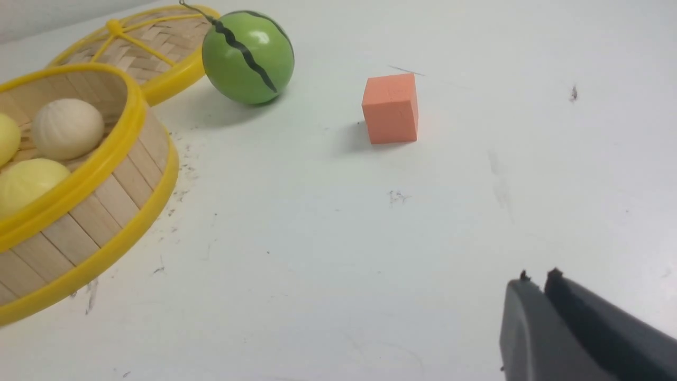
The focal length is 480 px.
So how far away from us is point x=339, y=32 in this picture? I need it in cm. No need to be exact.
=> ~48 centimeters.
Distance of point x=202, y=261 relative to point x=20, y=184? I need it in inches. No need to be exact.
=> ~5 inches.
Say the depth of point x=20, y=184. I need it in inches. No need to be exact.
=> ~12 inches.
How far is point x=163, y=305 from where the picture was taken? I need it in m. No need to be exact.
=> ~0.29 meters.
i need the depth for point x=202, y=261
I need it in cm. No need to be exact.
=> ~31 centimeters.
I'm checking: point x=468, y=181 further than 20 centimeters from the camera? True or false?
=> True.
